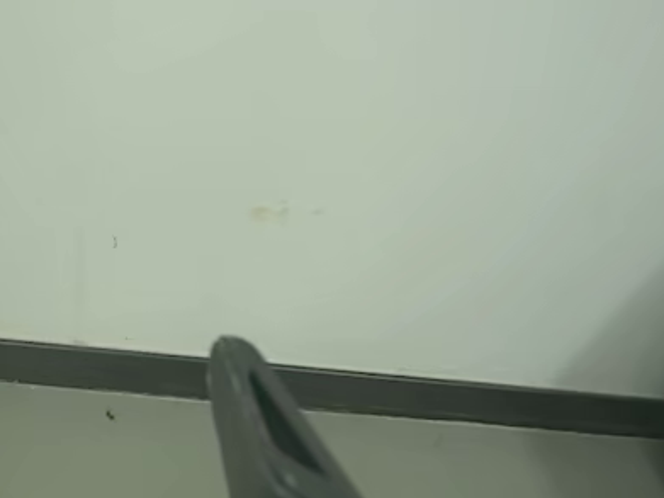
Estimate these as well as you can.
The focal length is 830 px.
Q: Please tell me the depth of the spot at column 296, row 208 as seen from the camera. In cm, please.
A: Depth: 71.7 centimetres.
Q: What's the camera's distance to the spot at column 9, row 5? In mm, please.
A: Somewhere near 579 millimetres.
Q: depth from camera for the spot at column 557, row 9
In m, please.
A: 0.676 metres.
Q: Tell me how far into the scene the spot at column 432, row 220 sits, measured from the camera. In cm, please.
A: Its depth is about 74.8 centimetres.
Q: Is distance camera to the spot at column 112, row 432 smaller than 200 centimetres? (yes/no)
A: Yes.
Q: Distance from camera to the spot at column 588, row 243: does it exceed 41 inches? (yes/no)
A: No.
